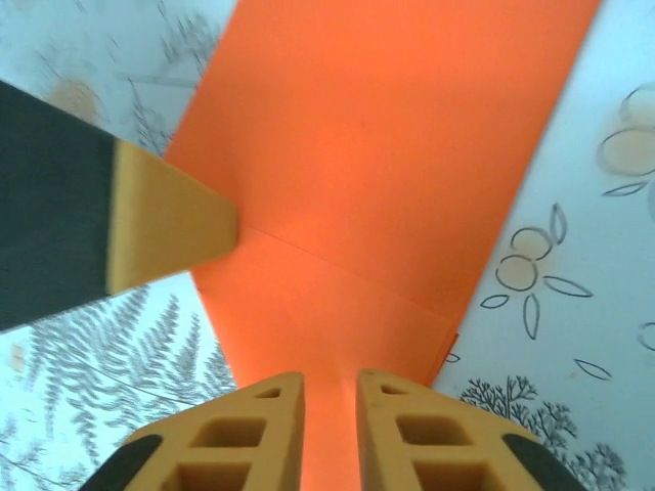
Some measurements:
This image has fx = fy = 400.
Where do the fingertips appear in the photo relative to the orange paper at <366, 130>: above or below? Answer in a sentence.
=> In the photo, the fingertips are below the orange paper at <366, 130>.
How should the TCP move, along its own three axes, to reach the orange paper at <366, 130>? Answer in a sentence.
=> The fingertips will meet the orange paper at <366, 130> after a gripper-frame move of 1.1 centimetres to the right, 5.0 centimetres up and 5.1 centimetres forward.
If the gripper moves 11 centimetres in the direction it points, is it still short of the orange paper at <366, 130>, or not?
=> no
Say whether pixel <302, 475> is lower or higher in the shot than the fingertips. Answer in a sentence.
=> In the shot, pixel <302, 475> appears lower than the fingertips.
